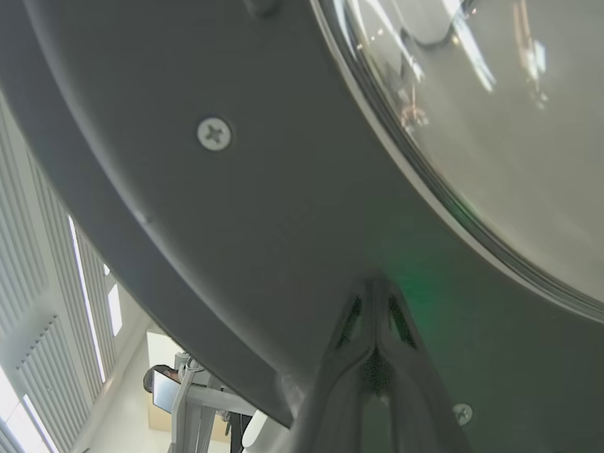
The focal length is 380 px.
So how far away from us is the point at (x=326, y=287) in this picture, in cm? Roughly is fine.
11
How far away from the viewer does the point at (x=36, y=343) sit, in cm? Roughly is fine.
287
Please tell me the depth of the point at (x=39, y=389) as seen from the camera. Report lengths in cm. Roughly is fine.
300
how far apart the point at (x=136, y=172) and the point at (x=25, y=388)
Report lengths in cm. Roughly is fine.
351
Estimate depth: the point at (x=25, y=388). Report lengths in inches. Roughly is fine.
113
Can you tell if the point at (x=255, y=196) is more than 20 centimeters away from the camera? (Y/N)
N
